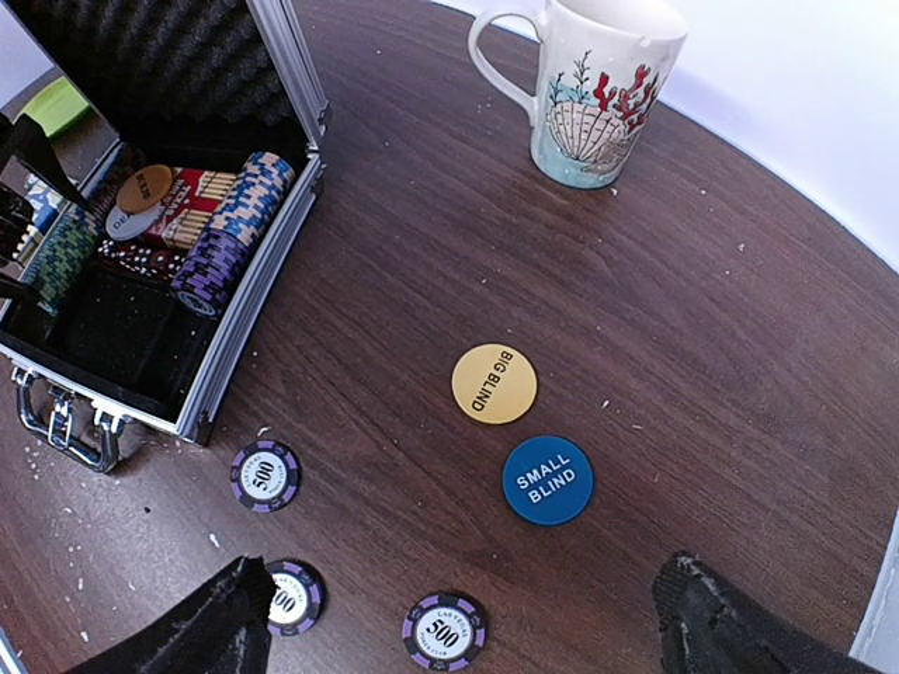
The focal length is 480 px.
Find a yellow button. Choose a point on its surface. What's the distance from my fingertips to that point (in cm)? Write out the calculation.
Where the fingertips would meet: at (463, 589), depth ≈ 9.2 cm
Yellow button: at (495, 379), depth ≈ 26.7 cm
Forward = object depth - fingertip depth = 26.7 - 9.2 = 17.5 cm
Right of the fingertips ≈ 2.0 cm
Down from the fingertips ≈ -2.9 cm
Distance = √(forward² + right² + down²) = √(17.5² + 2.0² + (-2.9)²) = 17.9 cm
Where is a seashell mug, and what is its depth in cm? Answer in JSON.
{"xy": [607, 49], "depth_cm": 23.0}
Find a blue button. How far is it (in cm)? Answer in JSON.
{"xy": [548, 473], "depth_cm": 24.3}
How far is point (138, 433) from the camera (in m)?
0.24
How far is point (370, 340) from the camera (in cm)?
27.7
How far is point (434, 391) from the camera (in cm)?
26.4
